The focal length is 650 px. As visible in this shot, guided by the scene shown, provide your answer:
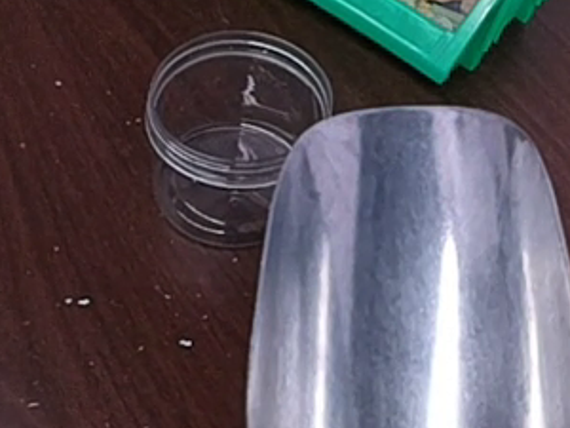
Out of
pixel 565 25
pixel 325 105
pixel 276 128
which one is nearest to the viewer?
pixel 325 105

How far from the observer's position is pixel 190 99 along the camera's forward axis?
1.081ft

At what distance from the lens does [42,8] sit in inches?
15.60

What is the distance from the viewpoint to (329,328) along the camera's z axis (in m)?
0.125

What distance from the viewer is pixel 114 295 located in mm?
284

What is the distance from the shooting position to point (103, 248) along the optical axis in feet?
0.975

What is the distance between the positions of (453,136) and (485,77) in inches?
11.06

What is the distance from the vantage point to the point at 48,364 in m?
0.261

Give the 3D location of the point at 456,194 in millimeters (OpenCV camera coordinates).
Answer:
(39, -4, 143)

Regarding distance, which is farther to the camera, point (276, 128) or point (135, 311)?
point (276, 128)

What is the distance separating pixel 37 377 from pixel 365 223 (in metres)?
0.182

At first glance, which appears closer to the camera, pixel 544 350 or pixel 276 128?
pixel 544 350

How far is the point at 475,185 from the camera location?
14.3 centimetres

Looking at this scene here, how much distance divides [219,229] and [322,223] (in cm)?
16.3

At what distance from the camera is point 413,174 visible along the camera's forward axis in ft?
0.482

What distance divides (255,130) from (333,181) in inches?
8.00

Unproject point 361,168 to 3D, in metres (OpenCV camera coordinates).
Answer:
(0.018, -0.010, 0.147)

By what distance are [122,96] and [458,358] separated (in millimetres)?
283

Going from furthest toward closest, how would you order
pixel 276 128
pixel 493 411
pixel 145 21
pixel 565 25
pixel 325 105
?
pixel 565 25
pixel 145 21
pixel 276 128
pixel 325 105
pixel 493 411

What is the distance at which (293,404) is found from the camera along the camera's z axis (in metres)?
0.111

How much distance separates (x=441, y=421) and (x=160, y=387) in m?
0.171

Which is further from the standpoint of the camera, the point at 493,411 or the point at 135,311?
the point at 135,311

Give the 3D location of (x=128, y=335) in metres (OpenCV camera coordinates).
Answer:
(-0.069, 0.051, 0.273)
